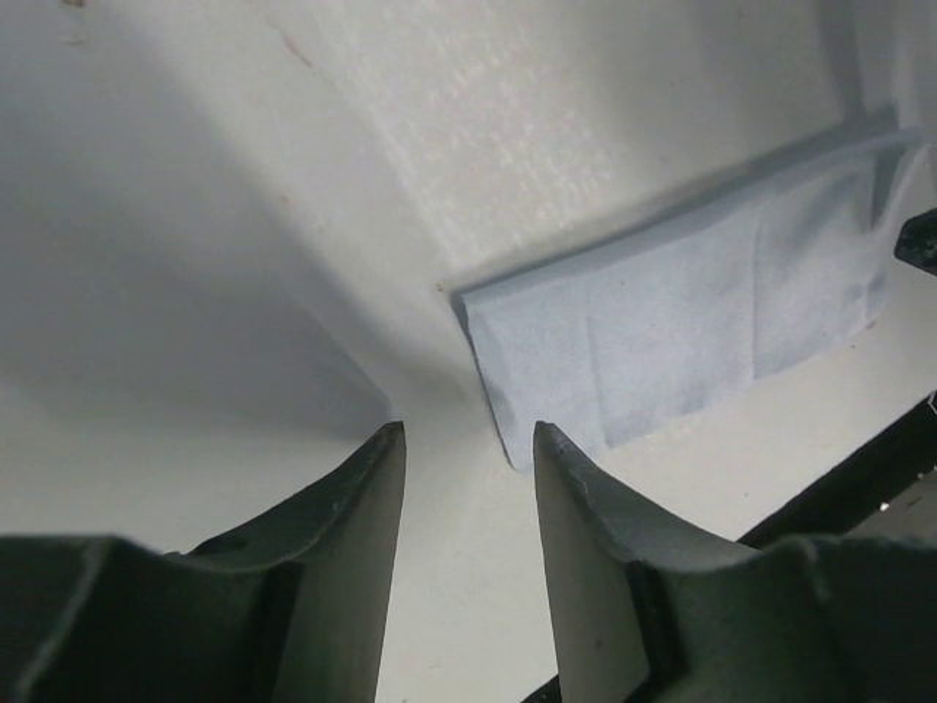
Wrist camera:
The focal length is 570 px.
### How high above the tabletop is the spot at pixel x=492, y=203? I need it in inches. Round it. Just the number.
0

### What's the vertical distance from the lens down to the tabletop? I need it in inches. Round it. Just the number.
5

